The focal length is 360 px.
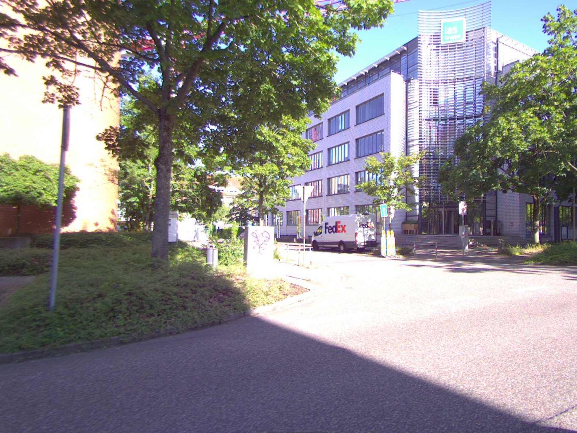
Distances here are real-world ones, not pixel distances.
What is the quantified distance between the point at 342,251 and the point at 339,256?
5049mm

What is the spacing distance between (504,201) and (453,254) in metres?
16.2

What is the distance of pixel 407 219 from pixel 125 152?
2712 cm

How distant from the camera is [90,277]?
19.2 ft

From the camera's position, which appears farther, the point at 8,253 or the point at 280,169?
the point at 280,169

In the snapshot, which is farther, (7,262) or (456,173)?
(456,173)

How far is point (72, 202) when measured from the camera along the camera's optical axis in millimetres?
20054

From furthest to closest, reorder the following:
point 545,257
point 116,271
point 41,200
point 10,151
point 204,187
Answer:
point 204,187 > point 10,151 > point 41,200 > point 545,257 > point 116,271

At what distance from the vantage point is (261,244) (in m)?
9.79

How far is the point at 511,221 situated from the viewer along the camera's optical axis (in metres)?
30.3

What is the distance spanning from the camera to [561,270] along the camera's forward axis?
1158 centimetres

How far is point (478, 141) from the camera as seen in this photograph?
19.3m

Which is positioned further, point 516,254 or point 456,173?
point 456,173

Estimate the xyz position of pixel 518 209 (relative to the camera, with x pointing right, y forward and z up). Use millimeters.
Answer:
(20237, 30108, 620)

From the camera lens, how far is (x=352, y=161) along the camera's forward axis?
126ft

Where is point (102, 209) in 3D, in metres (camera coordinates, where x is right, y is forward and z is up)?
(-10.56, 20.99, 0.37)

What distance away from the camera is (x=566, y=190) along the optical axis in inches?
1117

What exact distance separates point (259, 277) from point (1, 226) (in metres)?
17.3

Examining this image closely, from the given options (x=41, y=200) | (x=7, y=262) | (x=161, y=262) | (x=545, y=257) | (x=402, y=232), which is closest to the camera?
(x=161, y=262)

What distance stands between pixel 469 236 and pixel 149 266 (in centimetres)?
2498

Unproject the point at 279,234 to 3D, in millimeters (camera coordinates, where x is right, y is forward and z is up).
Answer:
(-1059, 45515, -2231)

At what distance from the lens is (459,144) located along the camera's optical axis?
23776 millimetres

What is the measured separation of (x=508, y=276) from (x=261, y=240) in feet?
24.5
